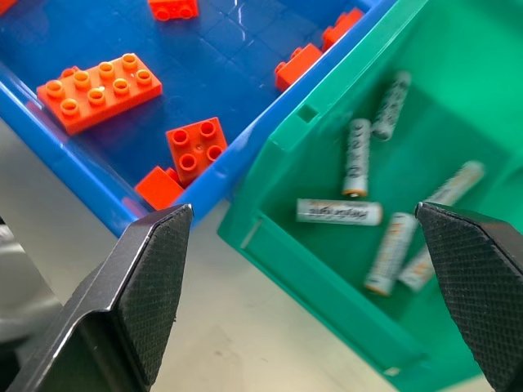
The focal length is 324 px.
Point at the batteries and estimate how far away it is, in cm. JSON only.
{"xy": [339, 211], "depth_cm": 19.4}
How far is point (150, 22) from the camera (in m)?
0.245
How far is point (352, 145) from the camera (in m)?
0.212
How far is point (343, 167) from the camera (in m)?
0.216
